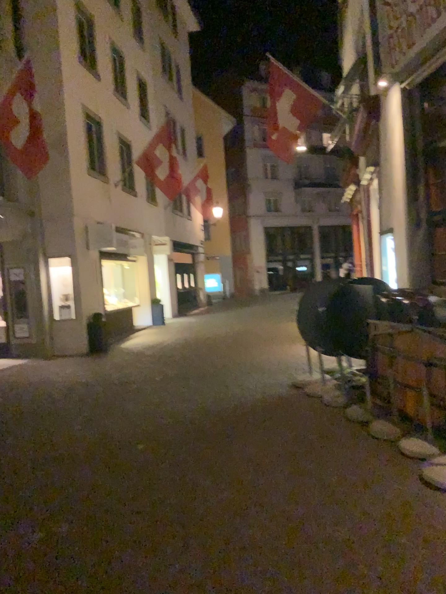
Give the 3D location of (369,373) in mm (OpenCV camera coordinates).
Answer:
(1414, 798, 4754)

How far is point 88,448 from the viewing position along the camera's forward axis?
4559 mm

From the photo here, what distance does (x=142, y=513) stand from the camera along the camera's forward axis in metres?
3.18

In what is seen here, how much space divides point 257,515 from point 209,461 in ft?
3.11

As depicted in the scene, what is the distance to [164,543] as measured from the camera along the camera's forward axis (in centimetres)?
281

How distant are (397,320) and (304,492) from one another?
6.49 feet

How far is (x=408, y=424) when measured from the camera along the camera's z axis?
3859mm

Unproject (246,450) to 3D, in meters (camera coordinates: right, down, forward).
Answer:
(0.20, 1.29, 4.00)

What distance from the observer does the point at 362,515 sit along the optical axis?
2803 millimetres

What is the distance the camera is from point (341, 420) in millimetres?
4375

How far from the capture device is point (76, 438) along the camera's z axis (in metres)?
4.87

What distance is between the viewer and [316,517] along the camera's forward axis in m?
2.85

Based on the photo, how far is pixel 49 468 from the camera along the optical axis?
164 inches

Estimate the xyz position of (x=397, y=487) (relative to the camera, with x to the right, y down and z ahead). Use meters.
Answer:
(1.09, 1.22, 3.07)
